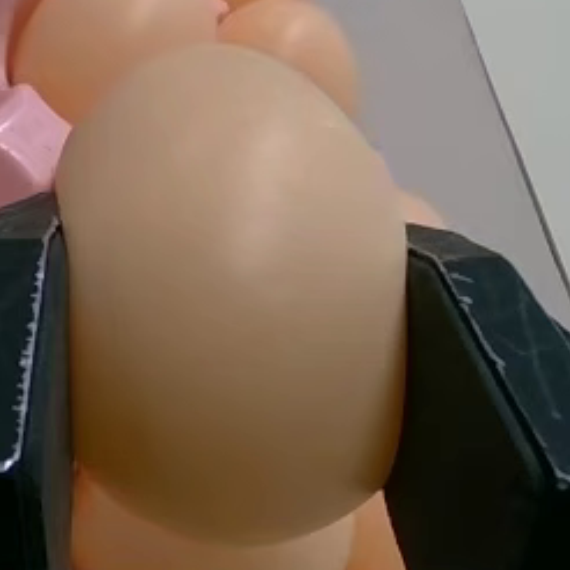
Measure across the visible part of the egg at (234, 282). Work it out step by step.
Actual size ≈ 4.9 cm
Edge pixels: (218, 44), (252, 543)
Size in pixels = √((252 − 218)² + (543 − 44)²) = 500 px
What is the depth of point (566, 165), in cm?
31.9
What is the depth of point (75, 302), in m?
0.08
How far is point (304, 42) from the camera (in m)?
0.20
